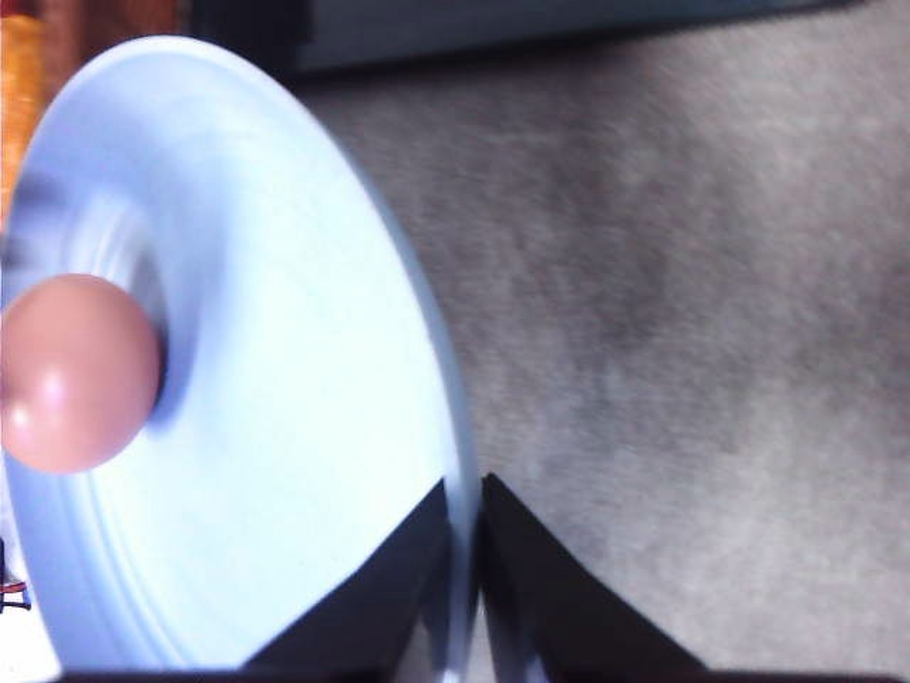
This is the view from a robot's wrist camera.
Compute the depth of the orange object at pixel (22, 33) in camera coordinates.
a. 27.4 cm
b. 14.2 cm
a.
